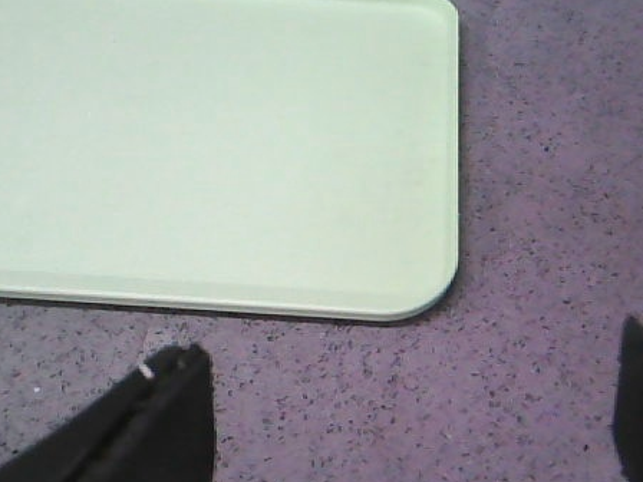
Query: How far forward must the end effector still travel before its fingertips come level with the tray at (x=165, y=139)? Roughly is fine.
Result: 27 centimeters
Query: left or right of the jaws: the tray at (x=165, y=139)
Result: Left
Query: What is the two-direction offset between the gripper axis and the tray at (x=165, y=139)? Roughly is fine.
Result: Left: 13 centimeters; down: 3 centimeters
